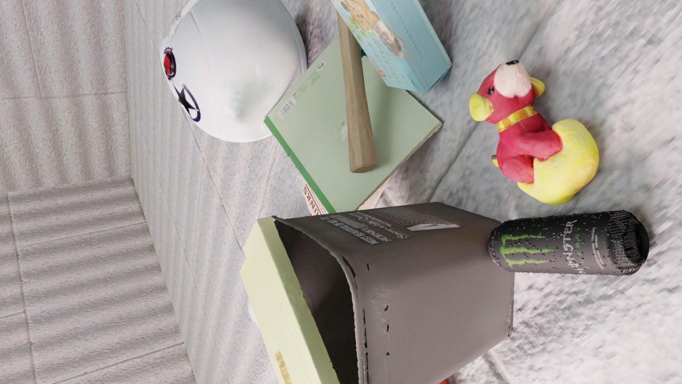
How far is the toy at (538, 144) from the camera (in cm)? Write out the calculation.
Endpoints: (481, 83), (582, 188)
Real size ≈ 13.6 cm
Size in the image = √((582 − 481)² + (188 − 83)²) = 146 px
Focal length ≈ 490 px
Depth = focal length × real size ÷ size in the image = 490 × 13.6 ÷ 146 = 45.6 cm
